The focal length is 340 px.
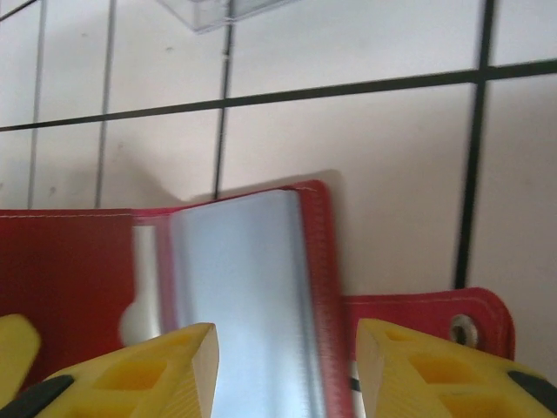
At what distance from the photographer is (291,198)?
0.13 meters

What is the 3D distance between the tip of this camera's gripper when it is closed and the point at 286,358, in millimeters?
40

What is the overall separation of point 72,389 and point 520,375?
3.16 inches

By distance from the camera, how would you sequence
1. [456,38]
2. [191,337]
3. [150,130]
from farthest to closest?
[150,130] → [456,38] → [191,337]

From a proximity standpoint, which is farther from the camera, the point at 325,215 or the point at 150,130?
the point at 150,130

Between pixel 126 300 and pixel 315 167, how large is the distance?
0.335 ft

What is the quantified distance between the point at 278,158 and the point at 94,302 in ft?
0.33

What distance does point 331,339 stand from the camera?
0.389ft

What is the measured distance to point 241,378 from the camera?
0.14 metres

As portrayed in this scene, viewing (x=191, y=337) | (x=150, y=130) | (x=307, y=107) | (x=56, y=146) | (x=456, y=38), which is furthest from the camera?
(x=56, y=146)

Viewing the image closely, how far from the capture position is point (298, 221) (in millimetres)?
127

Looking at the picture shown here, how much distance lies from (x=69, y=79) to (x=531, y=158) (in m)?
0.27

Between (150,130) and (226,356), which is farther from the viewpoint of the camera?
(150,130)

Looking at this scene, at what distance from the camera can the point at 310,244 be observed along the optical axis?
12.4cm

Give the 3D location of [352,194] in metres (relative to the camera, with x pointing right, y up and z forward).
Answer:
(0.025, 0.006, 0.117)

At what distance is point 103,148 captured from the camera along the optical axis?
20.8 cm

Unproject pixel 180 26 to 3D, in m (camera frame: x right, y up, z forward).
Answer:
(-0.049, 0.093, 0.170)

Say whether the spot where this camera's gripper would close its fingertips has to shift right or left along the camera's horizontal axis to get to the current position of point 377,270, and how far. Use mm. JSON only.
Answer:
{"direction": "right", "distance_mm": 30}

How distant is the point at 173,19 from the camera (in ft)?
0.57

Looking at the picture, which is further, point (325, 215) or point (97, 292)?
point (97, 292)

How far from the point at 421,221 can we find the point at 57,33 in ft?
0.92

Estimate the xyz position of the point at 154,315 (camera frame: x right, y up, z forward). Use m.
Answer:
(-0.057, -0.047, 0.157)

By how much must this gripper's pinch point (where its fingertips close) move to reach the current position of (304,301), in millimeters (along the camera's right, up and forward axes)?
(7, 2, 32)

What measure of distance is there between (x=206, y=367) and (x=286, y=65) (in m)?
0.11

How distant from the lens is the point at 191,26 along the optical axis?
165 mm

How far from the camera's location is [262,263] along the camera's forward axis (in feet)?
0.45

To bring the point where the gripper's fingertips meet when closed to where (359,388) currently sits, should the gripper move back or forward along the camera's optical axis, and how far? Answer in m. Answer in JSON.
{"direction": "forward", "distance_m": 0.020}
